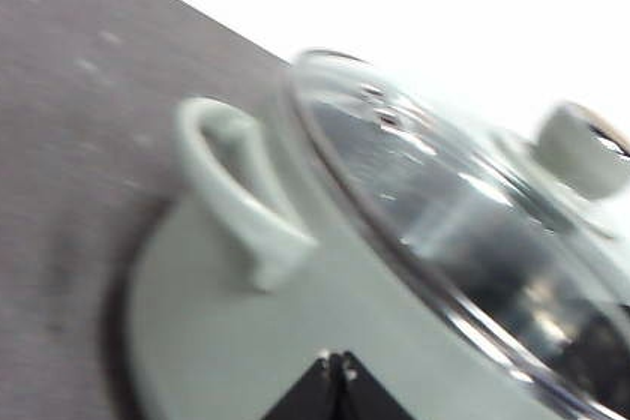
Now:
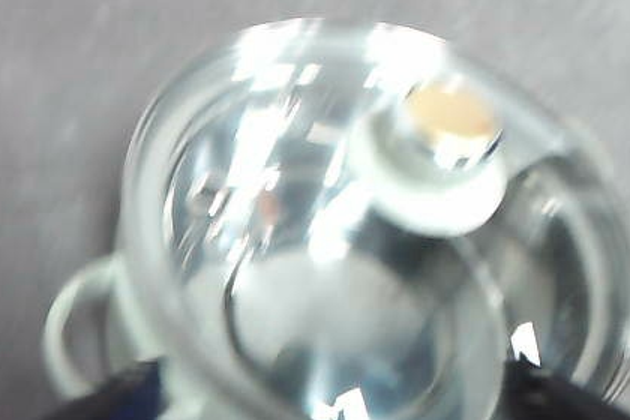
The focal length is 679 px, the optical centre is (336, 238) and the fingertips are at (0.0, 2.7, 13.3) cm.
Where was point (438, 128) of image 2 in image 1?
[604, 127]
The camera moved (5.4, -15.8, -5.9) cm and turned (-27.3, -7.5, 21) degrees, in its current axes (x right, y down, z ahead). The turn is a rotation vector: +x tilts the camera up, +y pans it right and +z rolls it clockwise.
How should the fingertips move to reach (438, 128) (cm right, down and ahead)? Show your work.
In image 1: (604, 127)
Lens distortion: small
Without the rotation = (604, 127) rotated by (27.3, 7.5, -21) degrees = (655, -439)
Disparity in y = -439 - 128 = -567 px
Pixels from centre = -439 - 238 = -677 px
Depth = (focal length * move down - pixels from centre * move ahead) / disparity = (679 * (-15.8) - (-677) * (-5.9)) / (-567) = (-10728.2 - 3994.3) / (-567) = -14722.5 / (-567) = 26.0 cm
Right of the camera = (x - centre x) * depth / focal length = (438 - 336) * 26.0 / 679 = 3.9 cm
Down from the camera = (y - centre y) * depth / focal length = (128 - 238) * 26.0 / 679 = -4.2 cm
From the fingertips = (right, down, depth) - fingertips = (3.9, -4.2, 26.0) - (0.0, 2.7, 13.3) = (3.9, -6.9, 12.7) cm
Is that point where the fingertips would close? no
